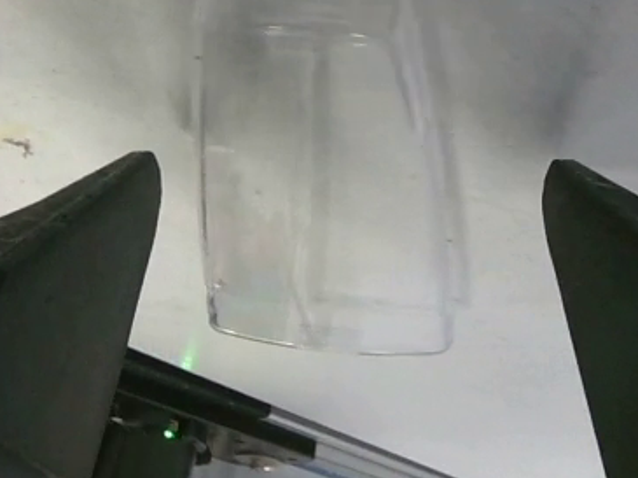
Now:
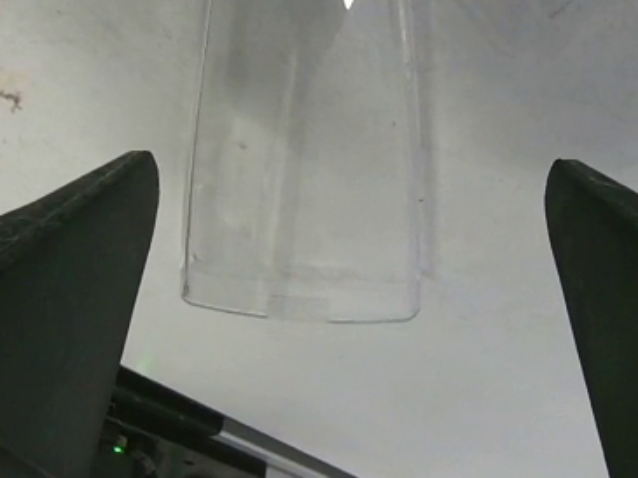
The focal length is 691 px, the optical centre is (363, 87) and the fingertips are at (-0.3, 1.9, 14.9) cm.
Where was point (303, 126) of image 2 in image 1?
[319, 174]
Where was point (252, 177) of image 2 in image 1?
[273, 218]
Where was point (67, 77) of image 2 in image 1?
[72, 128]
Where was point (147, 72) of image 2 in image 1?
[152, 126]
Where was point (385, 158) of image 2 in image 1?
[408, 204]
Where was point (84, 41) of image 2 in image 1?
[84, 97]
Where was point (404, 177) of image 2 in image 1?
[430, 221]
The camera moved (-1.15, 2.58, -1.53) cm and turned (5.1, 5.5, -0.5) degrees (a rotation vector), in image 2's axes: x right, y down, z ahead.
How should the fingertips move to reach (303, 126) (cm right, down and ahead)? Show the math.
Match in image 1: (319, 174)
Lens distortion: small
Corrected for the turn = (319, 174) rotated by (-5.1, -5.5, 0.5) degrees = (249, 238)
Shift in y = 238 - 126 = 112 px
Pixels from centre = 238 - 87 = 151 px
Depth = (focal length × move down - pixels from centre × move ahead) / shift = (691 × 2.58 - 151 × (-1.53)) / 112 = (1782.78 - (-231.03)) / 112 = 2013.81 / 112 = 18.0 cm
Right of the camera = (x - centre x) × depth / focal length = (303 - 363) × 18.0 / 691 = -1.6 cm
Down from the camera = (y - centre y) × depth / focal length = (126 - 87) × 18.0 / 691 = 1.0 cm
From the fingertips = (right, down, depth) - fingertips = (-1.6, 1.0, 18.0) - (-0.3, 1.9, 14.9) = (-1.3, -0.9, 3.1) cm
Is that point where the fingertips would close? no
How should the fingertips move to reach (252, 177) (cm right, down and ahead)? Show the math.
Match in image 1: (273, 218)
Lens distortion: small
Corrected for the turn = (273, 218) rotated by (-5.1, -5.5, 0.5) degrees = (200, 285)
Shift in y = 285 - 177 = 108 px
Pixels from centre = 285 - 87 = 198 px
Depth = (focal length × move down - pixels from centre × move ahead) / shift = (691 × 2.58 - 198 × (-1.53)) / 108 = (1782.78 - (-302.94)) / 108 = 2085.72 / 108 = 19.3 cm
Right of the camera = (x - centre x) × depth / focal length = (252 - 363) × 19.3 / 691 = -3.1 cm
Down from the camera = (y - centre y) × depth / focal length = (177 - 87) × 19.3 / 691 = 2.5 cm
From the fingertips = (right, down, depth) - fingertips = (-3.1, 2.5, 19.3) - (-0.3, 1.9, 14.9) = (-2.8, 0.6, 4.4) cm
Is that point where the fingertips would close? no
